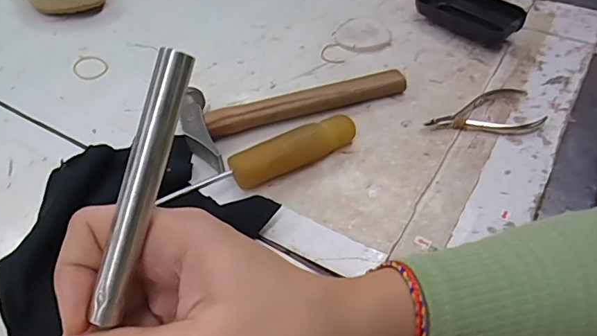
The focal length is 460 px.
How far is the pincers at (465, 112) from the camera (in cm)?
38.9
